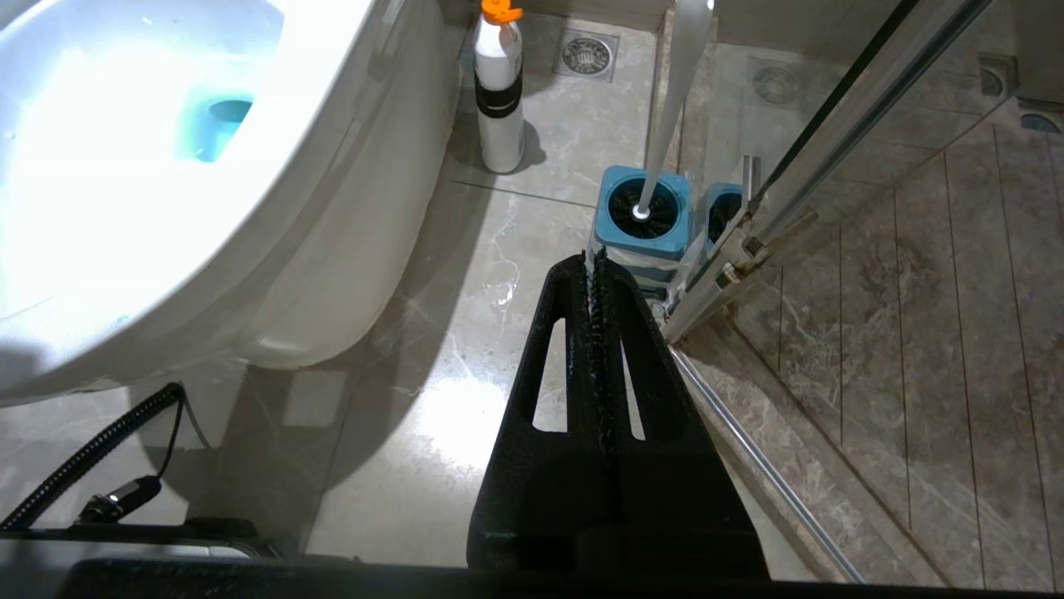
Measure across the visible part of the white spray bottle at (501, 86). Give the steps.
Actual span: about 5.6 cm
Endpoints: (476, 86), (521, 86)
Span in the image = 521 - 476 = 45 px
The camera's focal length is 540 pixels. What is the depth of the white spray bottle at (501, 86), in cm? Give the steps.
Depth = focal length * actual span / span in the image = 540 * 5.6 / 45 = 67.2 cm
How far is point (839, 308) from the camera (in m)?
0.73
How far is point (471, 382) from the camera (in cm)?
70.5
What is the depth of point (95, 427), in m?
0.67
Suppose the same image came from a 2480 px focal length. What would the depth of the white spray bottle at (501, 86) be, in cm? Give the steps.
Depth = focal length * actual span / span in the image = 2480 * 5.6 / 45 = 308.6 cm
